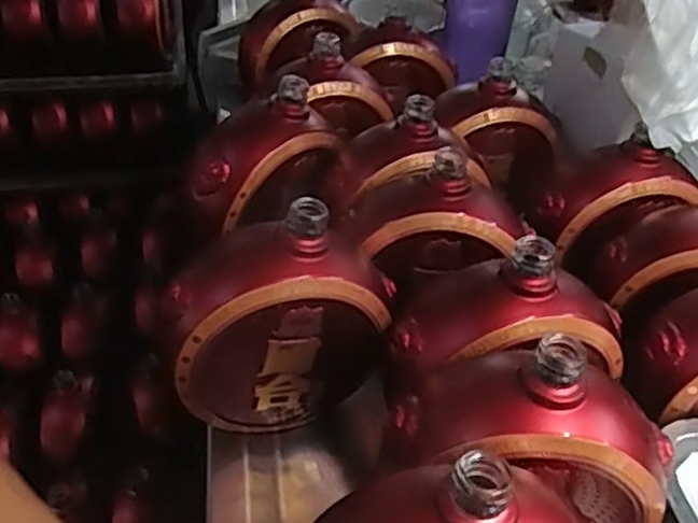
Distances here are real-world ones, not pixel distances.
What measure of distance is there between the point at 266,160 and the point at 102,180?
750mm

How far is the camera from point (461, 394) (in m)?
0.351

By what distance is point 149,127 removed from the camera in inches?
44.24

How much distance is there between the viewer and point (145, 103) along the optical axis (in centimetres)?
110.1

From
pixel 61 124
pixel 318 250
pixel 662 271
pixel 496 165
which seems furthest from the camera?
pixel 61 124

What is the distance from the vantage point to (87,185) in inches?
45.56

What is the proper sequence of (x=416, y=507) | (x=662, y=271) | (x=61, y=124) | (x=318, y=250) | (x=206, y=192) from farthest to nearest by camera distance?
(x=61, y=124), (x=206, y=192), (x=662, y=271), (x=318, y=250), (x=416, y=507)

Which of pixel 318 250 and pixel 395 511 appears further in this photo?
pixel 318 250

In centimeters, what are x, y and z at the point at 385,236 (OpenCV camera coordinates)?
(2.3, -1.6, 45.1)

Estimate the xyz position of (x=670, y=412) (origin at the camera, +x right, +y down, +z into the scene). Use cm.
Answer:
(18.4, 8.7, 40.4)

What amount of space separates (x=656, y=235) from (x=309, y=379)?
25.2cm

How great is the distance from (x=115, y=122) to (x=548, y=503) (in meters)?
0.997

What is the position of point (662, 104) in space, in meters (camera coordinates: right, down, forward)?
(0.202, -0.101, 0.455)

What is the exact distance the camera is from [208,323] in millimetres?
377

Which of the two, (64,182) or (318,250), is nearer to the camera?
(318,250)

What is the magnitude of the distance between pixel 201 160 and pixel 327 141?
0.095 m

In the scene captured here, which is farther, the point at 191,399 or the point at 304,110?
the point at 304,110

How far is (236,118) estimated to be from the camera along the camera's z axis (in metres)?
0.527

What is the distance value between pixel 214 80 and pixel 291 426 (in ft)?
1.791

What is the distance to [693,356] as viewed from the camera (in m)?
0.398

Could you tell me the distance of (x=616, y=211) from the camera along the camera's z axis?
0.515m

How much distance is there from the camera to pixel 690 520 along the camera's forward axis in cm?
34.8

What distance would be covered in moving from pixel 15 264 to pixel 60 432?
30.7 centimetres
